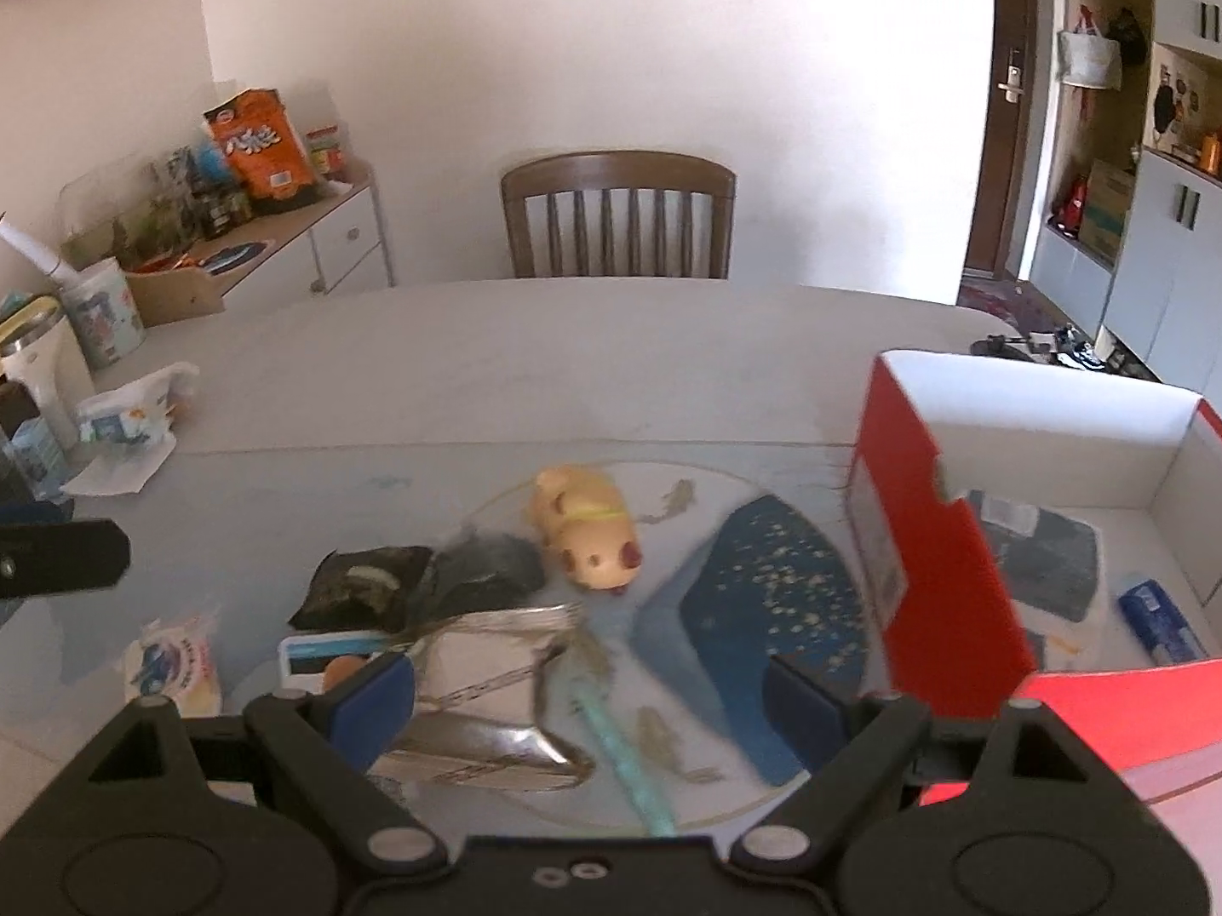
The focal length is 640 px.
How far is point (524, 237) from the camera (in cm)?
118.2
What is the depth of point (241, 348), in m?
0.614
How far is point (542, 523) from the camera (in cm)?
34.3
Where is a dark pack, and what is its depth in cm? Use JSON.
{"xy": [1041, 550], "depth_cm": 26.5}
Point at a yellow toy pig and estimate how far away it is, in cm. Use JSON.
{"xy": [592, 529], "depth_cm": 32.1}
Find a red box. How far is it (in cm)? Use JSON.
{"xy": [936, 578], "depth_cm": 24.1}
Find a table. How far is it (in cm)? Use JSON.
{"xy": [606, 359], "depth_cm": 52.9}
